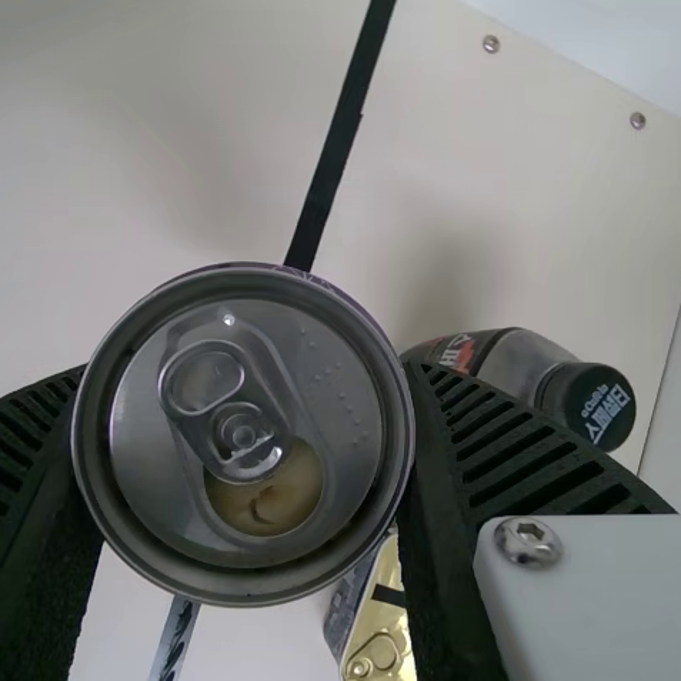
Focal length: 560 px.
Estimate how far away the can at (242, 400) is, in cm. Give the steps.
True size ≈ 5.5 cm
Opposite edges: (242, 263), (242, 604)
Apparent size = 604 - 263 = 341 px
Distance from the camera = focal length × true size / apparent size = 560 × 5.5 / 341 = 9.0 cm
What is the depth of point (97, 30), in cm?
35.2
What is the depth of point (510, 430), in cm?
9.2
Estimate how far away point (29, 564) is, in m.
0.070
